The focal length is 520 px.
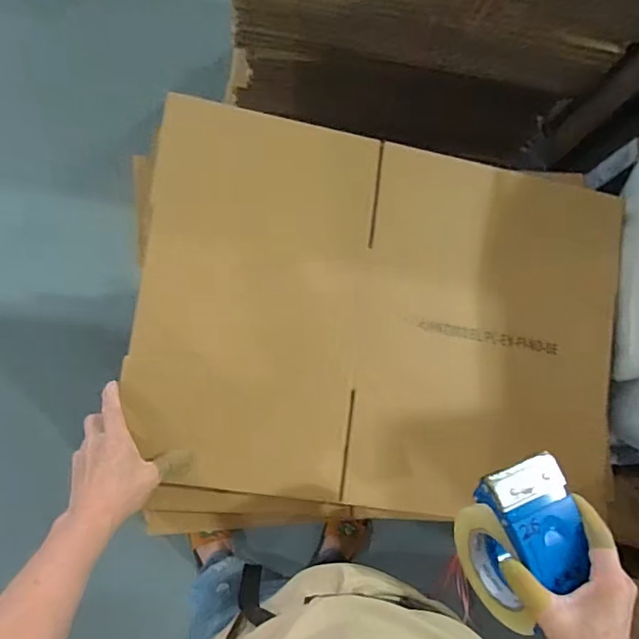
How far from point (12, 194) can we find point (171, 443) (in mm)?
1471

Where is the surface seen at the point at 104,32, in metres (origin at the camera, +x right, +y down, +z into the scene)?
(-0.635, -0.819, 1.682)

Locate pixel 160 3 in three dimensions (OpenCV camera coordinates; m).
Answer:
(-0.464, -0.894, 1.682)

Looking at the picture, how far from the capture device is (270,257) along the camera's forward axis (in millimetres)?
675

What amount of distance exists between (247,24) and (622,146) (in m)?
0.77

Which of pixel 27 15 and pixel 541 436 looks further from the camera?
pixel 27 15

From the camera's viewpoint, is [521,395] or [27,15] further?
[27,15]

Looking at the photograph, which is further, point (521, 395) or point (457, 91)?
point (457, 91)

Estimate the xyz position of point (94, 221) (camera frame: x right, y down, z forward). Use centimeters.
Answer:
(-75.8, -31.2, 181.6)

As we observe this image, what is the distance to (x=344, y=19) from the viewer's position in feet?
2.94

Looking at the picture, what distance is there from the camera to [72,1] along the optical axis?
163.8 centimetres

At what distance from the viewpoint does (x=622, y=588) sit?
39.8 cm

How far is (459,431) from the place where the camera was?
649 millimetres

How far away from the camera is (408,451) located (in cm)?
63.7

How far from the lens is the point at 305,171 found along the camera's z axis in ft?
2.36

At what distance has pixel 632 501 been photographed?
43.38 inches

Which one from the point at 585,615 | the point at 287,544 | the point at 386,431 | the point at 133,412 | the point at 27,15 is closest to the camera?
the point at 585,615

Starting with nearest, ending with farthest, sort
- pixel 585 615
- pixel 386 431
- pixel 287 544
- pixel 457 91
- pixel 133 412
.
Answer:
pixel 585 615 → pixel 133 412 → pixel 386 431 → pixel 457 91 → pixel 287 544

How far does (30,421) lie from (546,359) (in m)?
1.41

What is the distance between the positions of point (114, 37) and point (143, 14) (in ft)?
0.36

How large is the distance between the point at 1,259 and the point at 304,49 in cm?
125.5

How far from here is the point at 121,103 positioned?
1762 mm

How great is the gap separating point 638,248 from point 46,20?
168.9 cm
